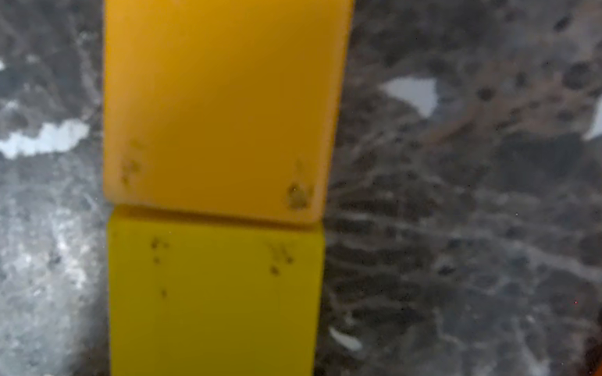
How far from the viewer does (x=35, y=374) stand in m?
0.092

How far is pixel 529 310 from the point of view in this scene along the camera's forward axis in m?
0.095

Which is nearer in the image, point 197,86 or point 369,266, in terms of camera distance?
point 197,86

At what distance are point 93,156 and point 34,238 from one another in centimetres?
1.8

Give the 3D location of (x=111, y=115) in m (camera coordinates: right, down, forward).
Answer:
(-0.024, -0.009, 0.062)

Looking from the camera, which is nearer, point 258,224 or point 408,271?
point 258,224

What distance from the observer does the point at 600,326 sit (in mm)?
97

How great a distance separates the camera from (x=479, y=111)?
0.082 m

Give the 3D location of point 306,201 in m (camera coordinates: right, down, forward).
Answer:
(0.000, 0.001, 0.068)

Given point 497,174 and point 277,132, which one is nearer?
point 277,132

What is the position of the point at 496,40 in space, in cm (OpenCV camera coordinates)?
(2.6, -1.9, 7.9)

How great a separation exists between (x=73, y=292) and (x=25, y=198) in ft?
0.058

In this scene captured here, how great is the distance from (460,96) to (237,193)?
0.117 ft

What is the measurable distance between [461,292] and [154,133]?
0.056m

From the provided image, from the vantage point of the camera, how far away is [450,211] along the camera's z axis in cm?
8.7

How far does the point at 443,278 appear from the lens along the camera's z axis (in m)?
0.091

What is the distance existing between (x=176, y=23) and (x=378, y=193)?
1.60 inches

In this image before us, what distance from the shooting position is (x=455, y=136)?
0.272ft

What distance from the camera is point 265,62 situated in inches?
2.43

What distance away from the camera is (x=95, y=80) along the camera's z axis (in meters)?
0.075
